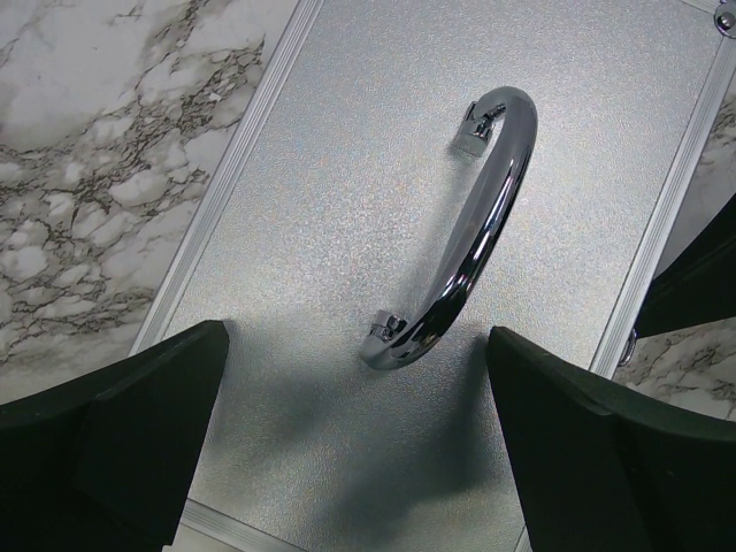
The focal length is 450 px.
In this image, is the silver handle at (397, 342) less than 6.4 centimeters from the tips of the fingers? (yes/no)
Yes.
